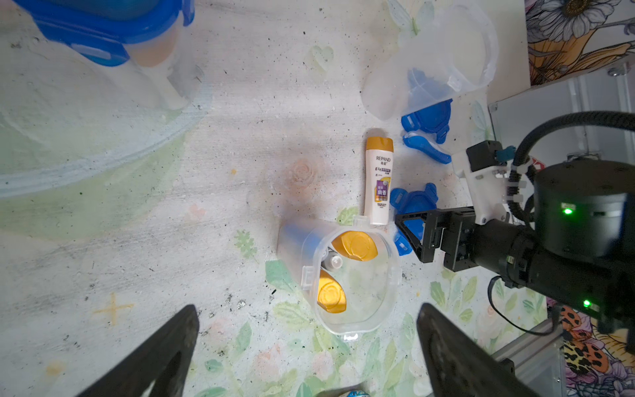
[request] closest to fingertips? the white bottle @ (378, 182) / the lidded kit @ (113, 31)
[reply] the lidded kit
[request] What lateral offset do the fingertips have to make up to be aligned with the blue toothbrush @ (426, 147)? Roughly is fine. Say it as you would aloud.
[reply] right by one hundred ninety-one millimetres
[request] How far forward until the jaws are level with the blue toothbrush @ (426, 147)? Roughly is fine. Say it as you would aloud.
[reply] two hundred ninety-six millimetres
